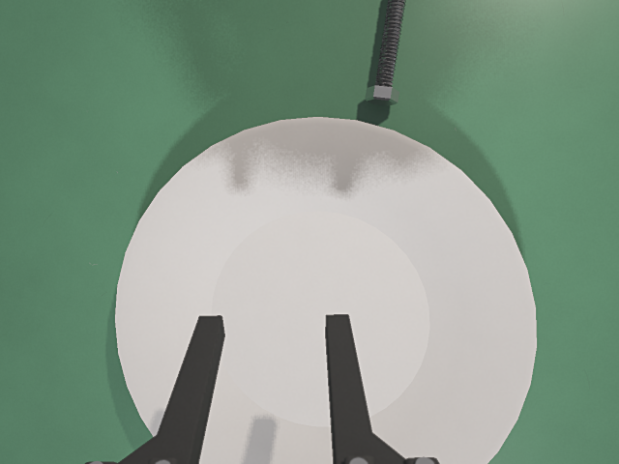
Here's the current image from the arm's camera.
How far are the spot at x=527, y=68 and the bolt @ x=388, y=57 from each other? 6.1 centimetres.
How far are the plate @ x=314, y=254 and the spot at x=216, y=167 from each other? 5.9 centimetres.
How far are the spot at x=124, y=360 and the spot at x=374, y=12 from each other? 19.5 centimetres.
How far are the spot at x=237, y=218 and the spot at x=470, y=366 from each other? 12.2 centimetres.
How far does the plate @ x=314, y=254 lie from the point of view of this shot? 19.9 centimetres.
